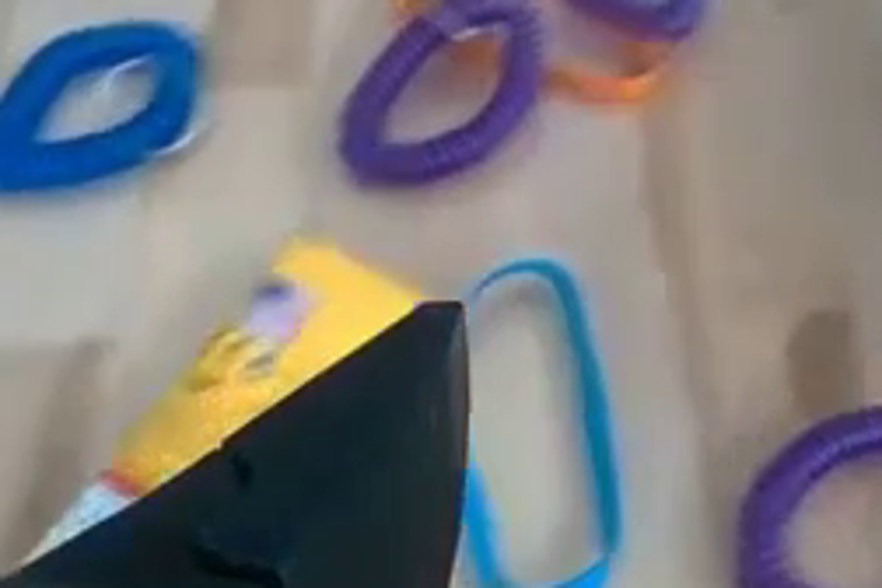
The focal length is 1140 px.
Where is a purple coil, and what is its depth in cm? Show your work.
Location: (390, 162)
Edges: (359, 177), (527, 9)
Size in the image = √((527 − 359)² + (177 − 9)²) = 238 px
Real size ≈ 6.0 cm
Distance from the camera = focal length × real size ÷ size in the image = 1140 × 6.0 ÷ 238 = 28.7 cm
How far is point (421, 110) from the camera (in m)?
0.286
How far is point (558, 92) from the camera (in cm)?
29.1
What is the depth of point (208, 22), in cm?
30.4
